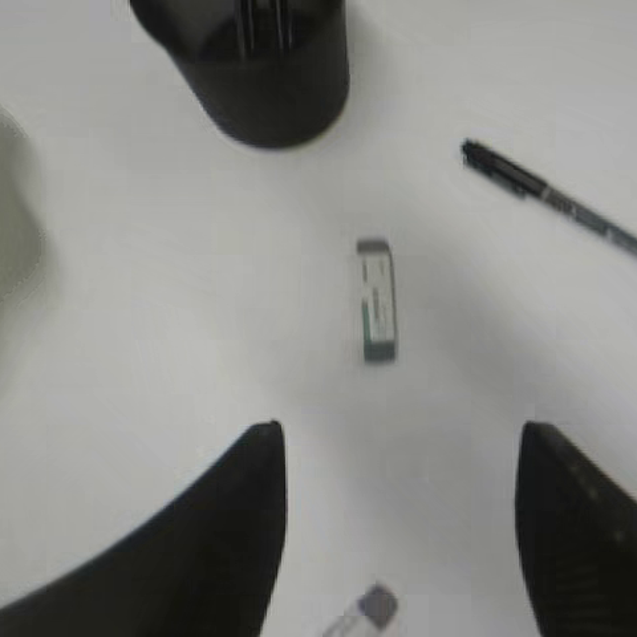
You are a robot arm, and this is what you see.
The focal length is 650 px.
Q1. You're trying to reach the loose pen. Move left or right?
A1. right

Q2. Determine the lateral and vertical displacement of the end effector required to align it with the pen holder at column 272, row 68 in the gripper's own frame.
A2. left by 57 millimetres; up by 66 millimetres

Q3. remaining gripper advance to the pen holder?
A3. about 206 millimetres

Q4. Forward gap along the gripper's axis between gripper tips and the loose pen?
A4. about 227 millimetres

